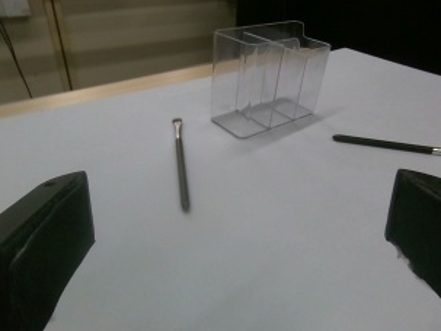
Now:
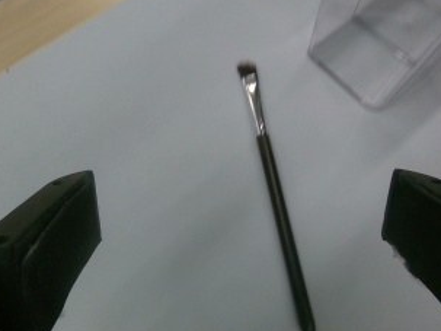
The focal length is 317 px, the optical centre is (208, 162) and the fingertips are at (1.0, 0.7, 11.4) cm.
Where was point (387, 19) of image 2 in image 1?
[255, 112]
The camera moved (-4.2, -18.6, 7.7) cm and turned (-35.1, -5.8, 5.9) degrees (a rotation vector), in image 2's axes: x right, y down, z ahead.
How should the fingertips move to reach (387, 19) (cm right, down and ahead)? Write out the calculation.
Match in image 1: (255, 112)
Lens distortion: small
Without the rotation = (255, 112) rotated by (35.1, 5.8, -5.9) degrees = (294, -160)
Parallax in y = -160 − 19 = -179 px
Pixels from centre = -160 − 162 = -322 px
Depth = (focal length × move down − pixels from centre × move ahead) / parallax = (317 × (-18.6) − (-322) × 7.7) / (-179) = (-5896.2 − (-2479.4)) / (-179) = -3416.8 / (-179) = 19.1 cm
Right of the camera = (x − centre x) × depth / focal length = (387 − 208) × 19.1 / 317 = 10.8 cm
Down from the camera = (y − centre y) × depth / focal length = (19 − 162) × 19.1 / 317 = -8.6 cm
From the fingertips = (right, down, depth) − fingertips = (10.8, -8.6, 19.1) − (1.0, 0.7, 11.4) = (9.8, -9.3, 7.7) cm
Between the fingers? no
